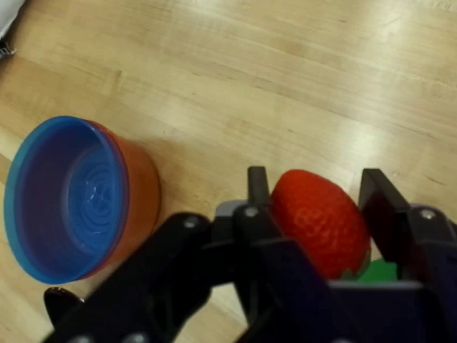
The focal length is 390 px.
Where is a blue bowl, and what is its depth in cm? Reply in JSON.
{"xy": [67, 199], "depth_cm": 33.1}
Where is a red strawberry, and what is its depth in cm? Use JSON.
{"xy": [320, 220], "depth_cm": 14.5}
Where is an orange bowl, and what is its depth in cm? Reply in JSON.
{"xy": [141, 199], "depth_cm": 27.8}
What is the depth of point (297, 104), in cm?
27.0
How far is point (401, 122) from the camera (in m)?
0.24
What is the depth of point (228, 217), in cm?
13.0
